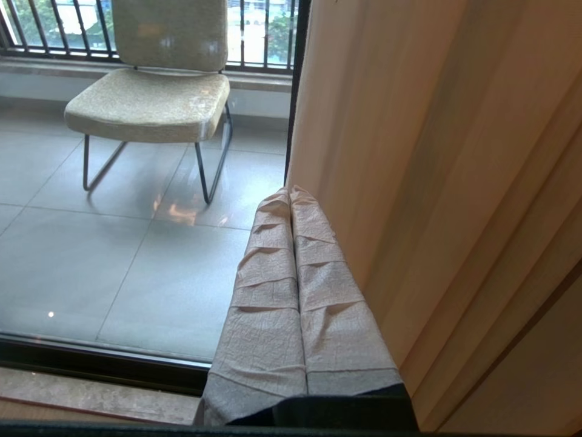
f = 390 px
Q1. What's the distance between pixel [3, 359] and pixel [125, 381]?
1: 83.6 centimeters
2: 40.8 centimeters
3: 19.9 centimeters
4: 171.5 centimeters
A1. 2

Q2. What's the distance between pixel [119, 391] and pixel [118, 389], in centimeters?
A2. 0.8 centimeters

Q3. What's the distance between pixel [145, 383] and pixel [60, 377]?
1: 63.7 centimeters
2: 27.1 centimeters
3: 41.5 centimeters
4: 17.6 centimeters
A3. 2

